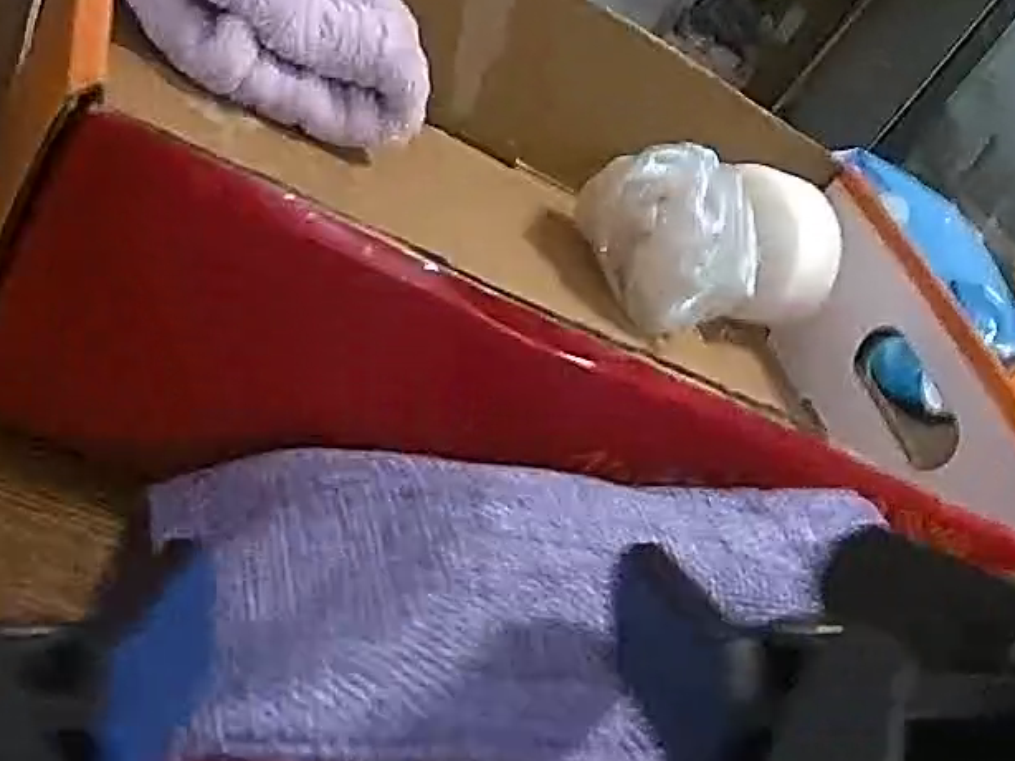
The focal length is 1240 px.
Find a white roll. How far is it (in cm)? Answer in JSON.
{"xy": [792, 242], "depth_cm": 44.4}
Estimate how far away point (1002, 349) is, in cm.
52.9
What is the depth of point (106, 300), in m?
0.200
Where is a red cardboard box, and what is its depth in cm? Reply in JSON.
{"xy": [262, 325], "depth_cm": 20.8}
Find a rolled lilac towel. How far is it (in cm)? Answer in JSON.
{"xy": [270, 19], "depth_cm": 36.0}
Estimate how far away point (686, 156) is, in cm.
41.3
